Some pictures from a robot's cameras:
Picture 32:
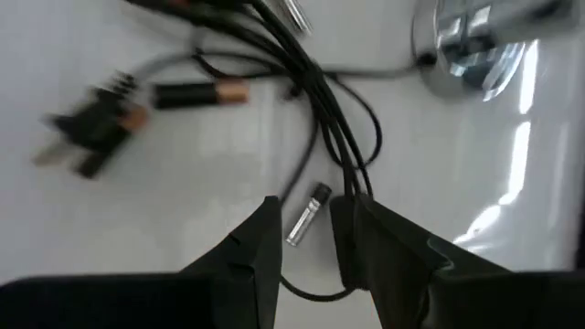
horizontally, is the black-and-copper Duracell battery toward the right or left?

left

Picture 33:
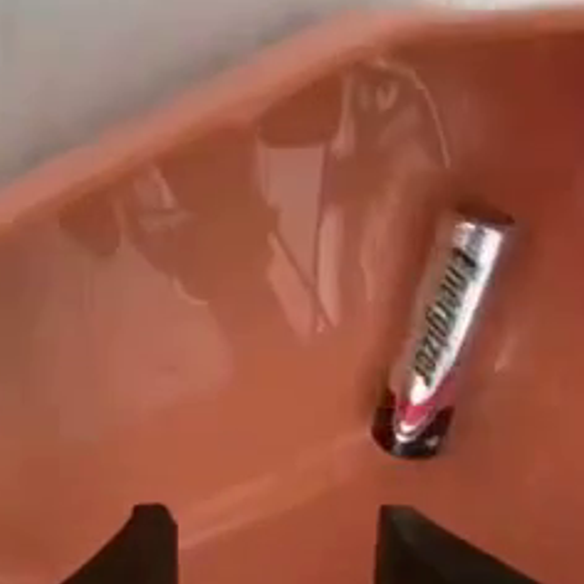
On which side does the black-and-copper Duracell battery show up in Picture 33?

right

